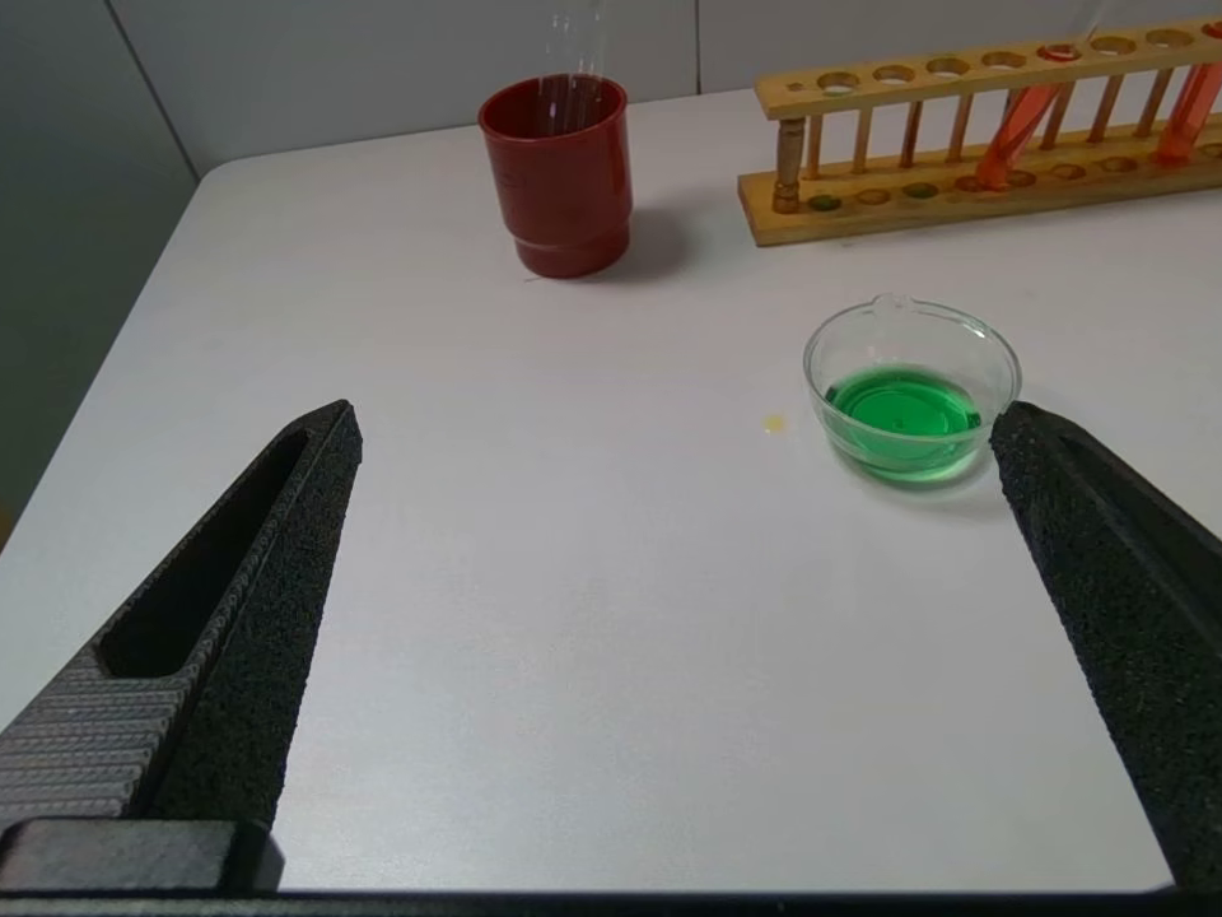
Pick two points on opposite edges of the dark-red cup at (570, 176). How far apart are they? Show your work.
Actual size ~ 7.3 cm
Edge pixels: (494, 180), (628, 173)
Size in the image = sqrt((628 - 494)**2 + (180 - 173)**2) = 134 px
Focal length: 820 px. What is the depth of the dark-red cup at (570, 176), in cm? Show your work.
Distance from the camera = focal length * actual size / size in the image = 820 * 7.3 / 134 = 44.7 cm
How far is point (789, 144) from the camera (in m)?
0.445
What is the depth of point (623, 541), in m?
0.349
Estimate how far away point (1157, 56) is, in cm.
41.9
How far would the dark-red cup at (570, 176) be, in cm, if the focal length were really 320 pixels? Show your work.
Distance from the camera = focal length * actual size / size in the image = 320 * 7.3 / 134 = 17.4 cm
